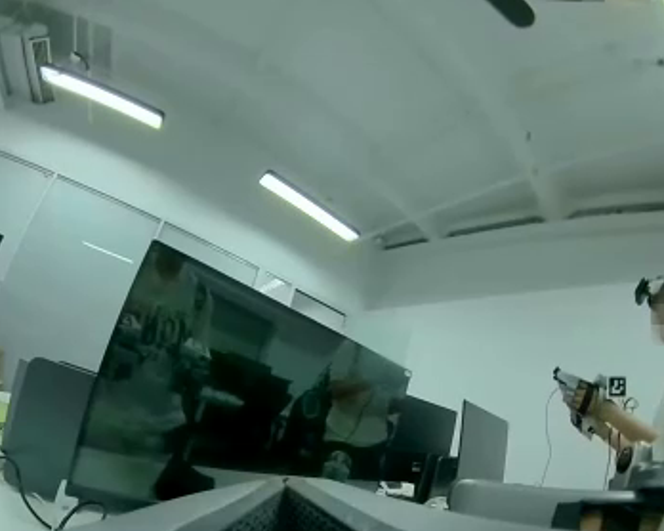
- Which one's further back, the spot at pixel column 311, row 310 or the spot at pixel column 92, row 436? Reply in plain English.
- It would be the spot at pixel column 311, row 310.
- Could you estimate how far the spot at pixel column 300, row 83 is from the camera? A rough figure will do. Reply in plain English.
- 259 cm, roughly.
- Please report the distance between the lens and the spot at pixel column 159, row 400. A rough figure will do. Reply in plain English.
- It's roughly 30 cm from the lens.
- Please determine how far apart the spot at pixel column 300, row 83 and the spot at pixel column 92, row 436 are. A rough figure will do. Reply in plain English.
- Best guess: 302 cm.
